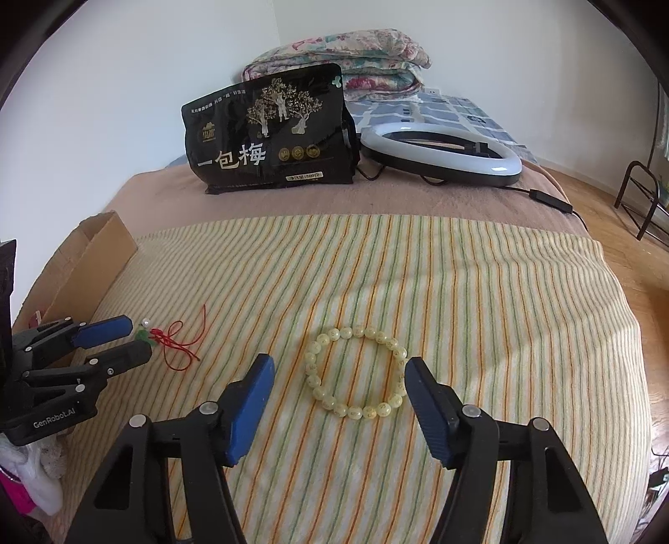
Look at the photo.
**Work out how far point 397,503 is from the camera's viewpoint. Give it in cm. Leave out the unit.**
9.1

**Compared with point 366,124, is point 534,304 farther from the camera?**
no

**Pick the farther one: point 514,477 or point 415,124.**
point 415,124

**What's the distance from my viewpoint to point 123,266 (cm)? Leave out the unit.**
24.9

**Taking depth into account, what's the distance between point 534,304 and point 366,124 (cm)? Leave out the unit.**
57.9

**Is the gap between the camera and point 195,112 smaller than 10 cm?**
no

